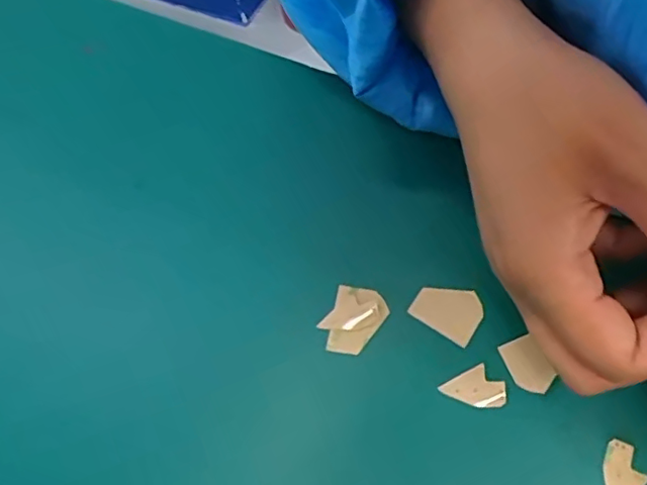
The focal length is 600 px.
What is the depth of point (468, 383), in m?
0.247
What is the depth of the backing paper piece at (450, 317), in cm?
26.7
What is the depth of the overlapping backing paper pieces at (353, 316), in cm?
26.4
